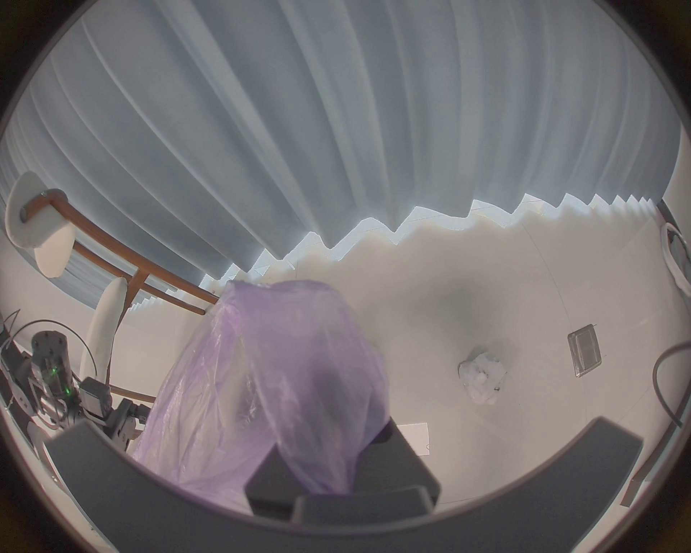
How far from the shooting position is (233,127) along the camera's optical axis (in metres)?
0.325

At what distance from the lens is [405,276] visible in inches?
20.47

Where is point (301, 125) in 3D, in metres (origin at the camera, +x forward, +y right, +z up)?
(0.324, -0.094, 0.327)

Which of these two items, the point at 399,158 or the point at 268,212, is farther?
the point at 268,212

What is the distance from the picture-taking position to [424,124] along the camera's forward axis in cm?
33.8

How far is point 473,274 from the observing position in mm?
452

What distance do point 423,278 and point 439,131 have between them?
37.5 centimetres

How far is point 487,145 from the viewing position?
0.330 meters

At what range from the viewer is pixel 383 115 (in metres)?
0.281

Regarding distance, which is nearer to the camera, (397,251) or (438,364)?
(438,364)

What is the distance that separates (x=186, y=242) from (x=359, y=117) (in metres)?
0.729

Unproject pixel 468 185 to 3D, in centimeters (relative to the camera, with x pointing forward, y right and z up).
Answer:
(40.6, 32.3, 24.3)

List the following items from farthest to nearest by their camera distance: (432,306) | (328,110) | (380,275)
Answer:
(380,275) > (432,306) > (328,110)

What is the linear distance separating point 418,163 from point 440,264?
11.31 inches

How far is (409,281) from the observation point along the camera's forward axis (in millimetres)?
507

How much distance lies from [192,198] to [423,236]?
0.729m

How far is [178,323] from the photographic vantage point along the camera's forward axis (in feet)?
2.521

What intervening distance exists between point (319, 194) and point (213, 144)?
0.295 meters

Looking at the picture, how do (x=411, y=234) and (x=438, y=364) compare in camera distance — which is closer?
(x=438, y=364)

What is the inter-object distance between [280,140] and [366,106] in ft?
0.593

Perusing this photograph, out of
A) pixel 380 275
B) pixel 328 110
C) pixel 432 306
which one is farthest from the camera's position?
pixel 380 275

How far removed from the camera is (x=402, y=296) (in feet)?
1.617

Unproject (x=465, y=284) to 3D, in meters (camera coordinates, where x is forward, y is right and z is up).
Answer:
(0.450, 0.322, -0.016)
